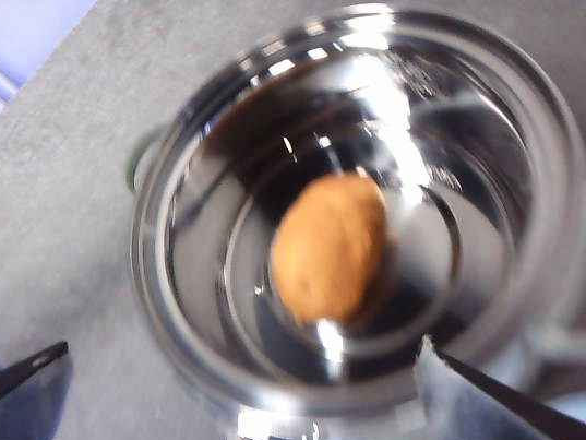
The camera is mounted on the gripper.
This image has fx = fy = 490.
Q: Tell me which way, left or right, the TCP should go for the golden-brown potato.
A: right
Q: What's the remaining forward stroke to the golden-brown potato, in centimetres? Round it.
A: 15
